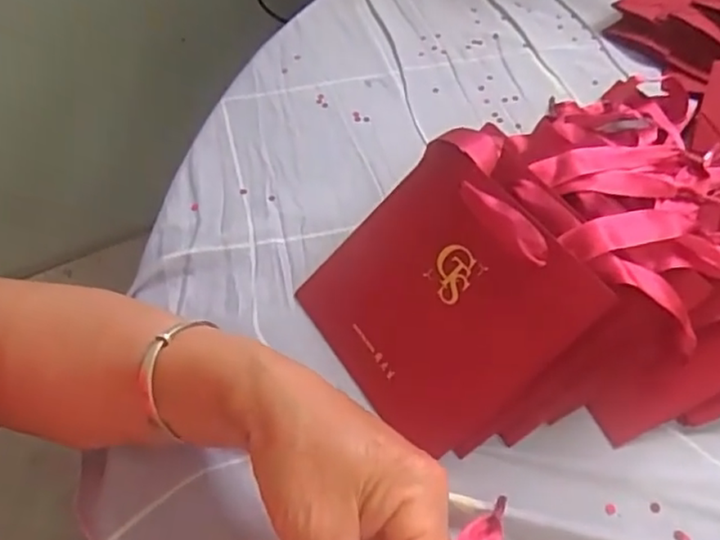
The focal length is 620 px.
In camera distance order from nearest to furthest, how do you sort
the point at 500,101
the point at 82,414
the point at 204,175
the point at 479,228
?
the point at 82,414 < the point at 479,228 < the point at 204,175 < the point at 500,101

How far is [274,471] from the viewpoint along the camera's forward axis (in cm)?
23.9

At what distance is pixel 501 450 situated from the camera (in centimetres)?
34.5

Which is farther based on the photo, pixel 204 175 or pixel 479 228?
pixel 204 175

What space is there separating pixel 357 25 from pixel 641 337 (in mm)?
429

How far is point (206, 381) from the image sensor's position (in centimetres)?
26.7

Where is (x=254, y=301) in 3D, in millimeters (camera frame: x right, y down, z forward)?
(-69, 21, 407)

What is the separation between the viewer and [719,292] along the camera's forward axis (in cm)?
34.5

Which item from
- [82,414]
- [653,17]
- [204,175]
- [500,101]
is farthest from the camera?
[653,17]

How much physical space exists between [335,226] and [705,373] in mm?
249

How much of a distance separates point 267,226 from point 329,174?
70 millimetres

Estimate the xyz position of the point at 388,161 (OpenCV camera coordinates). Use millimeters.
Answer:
(22, -85, 491)

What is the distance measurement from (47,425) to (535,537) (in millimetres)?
258

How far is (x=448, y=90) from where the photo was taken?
563mm

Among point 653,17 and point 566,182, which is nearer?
point 566,182

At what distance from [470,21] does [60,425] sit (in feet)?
1.73

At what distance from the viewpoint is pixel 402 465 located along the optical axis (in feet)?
0.77

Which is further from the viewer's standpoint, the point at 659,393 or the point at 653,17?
the point at 653,17

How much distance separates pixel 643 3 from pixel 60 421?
0.65 metres

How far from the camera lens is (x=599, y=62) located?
608mm

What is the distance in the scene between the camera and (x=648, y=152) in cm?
38.6

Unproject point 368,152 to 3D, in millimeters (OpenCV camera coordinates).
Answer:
(7, -94, 501)

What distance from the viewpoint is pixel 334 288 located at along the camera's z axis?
395 mm
